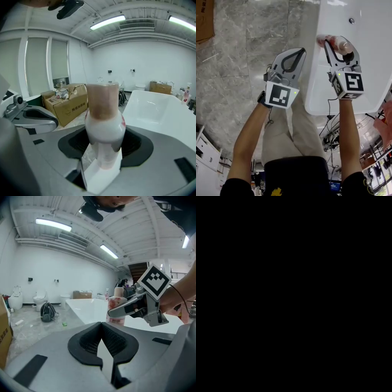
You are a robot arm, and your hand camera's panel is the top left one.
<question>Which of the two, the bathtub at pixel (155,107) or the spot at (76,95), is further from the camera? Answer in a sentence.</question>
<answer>Of the pair the bathtub at pixel (155,107) and the spot at (76,95), the one farther out is the spot at (76,95).</answer>
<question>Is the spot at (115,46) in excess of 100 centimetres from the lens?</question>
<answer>Yes</answer>
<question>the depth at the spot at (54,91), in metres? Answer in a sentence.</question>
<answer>The spot at (54,91) appears at a camera distance of 1.472 metres.</answer>
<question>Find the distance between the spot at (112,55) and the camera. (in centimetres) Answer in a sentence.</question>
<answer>The spot at (112,55) appears at a camera distance of 243.8 centimetres.</answer>
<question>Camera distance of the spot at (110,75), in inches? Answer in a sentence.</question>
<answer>The spot at (110,75) has a depth from the camera of 112.9 inches.</answer>
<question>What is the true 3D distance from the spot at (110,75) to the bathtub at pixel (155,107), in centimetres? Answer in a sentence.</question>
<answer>The vector from the spot at (110,75) to the bathtub at pixel (155,107) has a length of 260.9 centimetres.</answer>
